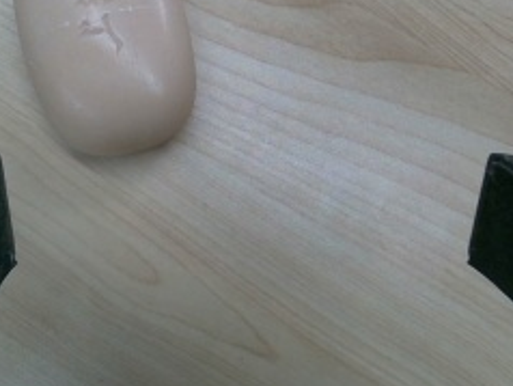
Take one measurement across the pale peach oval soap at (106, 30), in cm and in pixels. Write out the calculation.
Actual span ≈ 5.5 cm
Endpoints: (25, 51), (182, 12)
Span in pixels = √((182 - 25)² + (51 - 12)²) = 162 px
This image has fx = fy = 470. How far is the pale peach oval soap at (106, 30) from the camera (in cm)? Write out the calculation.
Distance from the camera = focal length × actual span / span in pixels = 470 × 5.5 / 162 = 16.0 cm
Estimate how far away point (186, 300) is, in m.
0.168
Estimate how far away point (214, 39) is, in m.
0.184
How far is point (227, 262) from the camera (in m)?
0.171
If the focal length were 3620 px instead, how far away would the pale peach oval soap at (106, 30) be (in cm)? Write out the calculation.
Distance from the camera = focal length × actual span / span in pixels = 3620 × 5.5 / 162 = 122.9 cm
